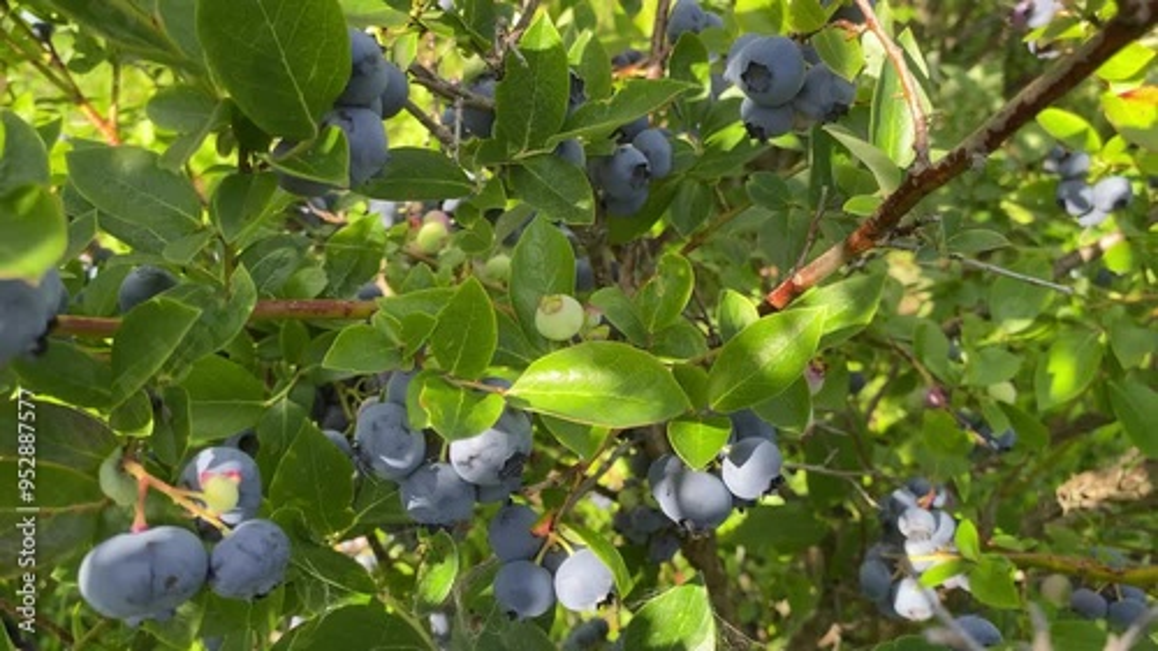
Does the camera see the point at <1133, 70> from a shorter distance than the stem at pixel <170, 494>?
No.
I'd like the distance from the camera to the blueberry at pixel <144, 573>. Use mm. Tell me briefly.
Close to 231 mm.
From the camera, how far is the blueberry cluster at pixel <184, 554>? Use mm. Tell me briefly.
Maybe 236 mm.
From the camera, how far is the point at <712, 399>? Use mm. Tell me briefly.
I'd say 265 mm.
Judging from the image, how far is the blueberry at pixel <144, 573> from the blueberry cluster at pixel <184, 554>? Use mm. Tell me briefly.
Close to 7 mm.
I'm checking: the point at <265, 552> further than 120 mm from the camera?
Yes.
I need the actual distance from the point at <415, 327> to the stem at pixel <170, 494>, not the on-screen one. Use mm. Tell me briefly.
About 47 mm, straight-line.
